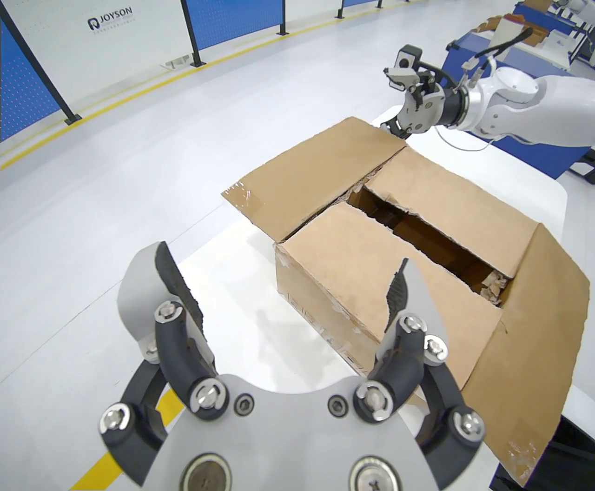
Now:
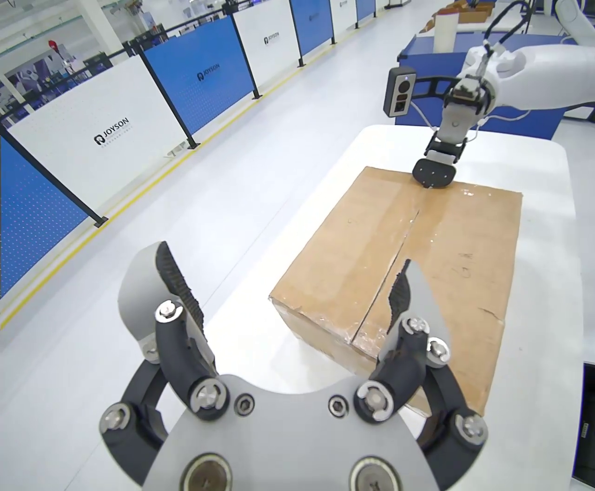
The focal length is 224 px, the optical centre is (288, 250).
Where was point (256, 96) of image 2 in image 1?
[282, 33]
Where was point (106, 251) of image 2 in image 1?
[73, 154]
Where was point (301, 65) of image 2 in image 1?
[339, 16]
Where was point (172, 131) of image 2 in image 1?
[178, 39]
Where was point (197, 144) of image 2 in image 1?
[202, 63]
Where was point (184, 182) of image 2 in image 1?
[178, 102]
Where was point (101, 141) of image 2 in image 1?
[95, 26]
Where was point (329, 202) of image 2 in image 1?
hidden
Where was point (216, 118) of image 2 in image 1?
[231, 41]
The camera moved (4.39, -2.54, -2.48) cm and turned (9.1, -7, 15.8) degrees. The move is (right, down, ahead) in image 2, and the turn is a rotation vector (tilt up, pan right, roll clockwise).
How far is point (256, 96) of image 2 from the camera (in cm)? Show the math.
In image 1: (282, 33)
Lens distortion: too large to triangulate
Estimated depth ≈ 349.5 cm
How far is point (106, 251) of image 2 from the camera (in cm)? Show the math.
In image 1: (73, 154)
Lens distortion: too large to triangulate
Estimated depth ≈ 195.1 cm
